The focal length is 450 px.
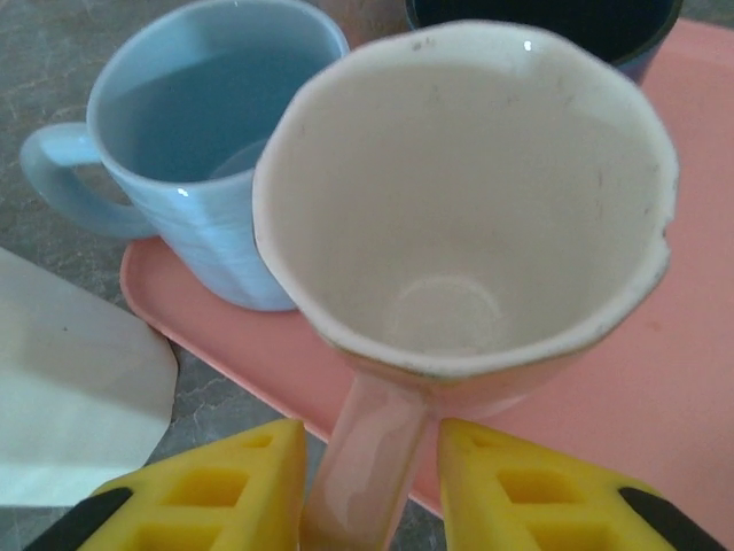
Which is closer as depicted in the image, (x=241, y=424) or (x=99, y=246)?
(x=241, y=424)

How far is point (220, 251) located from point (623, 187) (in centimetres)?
12.1

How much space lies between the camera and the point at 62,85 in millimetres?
297

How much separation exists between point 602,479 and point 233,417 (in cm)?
15.7

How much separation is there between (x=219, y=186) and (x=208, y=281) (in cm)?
7.2

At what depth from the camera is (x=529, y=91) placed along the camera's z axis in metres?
0.10

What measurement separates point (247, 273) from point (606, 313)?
0.428 feet

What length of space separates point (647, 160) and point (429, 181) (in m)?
0.06

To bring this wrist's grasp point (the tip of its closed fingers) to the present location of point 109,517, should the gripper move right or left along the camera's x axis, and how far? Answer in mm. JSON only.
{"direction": "left", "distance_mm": 34}

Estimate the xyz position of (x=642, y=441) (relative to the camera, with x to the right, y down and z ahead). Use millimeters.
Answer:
(100, 62, 163)

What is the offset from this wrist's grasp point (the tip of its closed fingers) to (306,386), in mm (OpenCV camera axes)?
(-27, 12, 92)

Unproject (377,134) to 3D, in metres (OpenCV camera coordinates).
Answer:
(0.002, -0.035, 0.114)

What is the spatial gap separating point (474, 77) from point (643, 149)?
0.141ft

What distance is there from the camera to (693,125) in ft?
0.71

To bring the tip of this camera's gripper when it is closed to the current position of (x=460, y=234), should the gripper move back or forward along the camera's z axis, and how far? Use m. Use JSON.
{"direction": "forward", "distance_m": 0.040}

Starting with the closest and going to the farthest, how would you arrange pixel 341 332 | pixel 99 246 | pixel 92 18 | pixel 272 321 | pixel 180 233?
pixel 341 332
pixel 180 233
pixel 272 321
pixel 99 246
pixel 92 18

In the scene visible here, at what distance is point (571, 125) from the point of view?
9.5 centimetres

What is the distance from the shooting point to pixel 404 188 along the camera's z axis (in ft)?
0.41

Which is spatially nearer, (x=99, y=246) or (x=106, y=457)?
(x=106, y=457)

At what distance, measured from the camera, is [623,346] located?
0.586 feet

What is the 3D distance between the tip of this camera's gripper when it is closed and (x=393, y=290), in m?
0.06

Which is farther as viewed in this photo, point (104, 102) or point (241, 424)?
point (241, 424)

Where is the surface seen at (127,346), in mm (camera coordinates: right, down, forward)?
(-93, 28, 169)

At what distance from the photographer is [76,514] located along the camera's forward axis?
5.7 cm

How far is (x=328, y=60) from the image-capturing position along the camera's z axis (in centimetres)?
15.6

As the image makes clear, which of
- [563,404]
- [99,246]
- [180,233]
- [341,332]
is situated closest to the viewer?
[341,332]

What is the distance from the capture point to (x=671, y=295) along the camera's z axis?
0.18 m
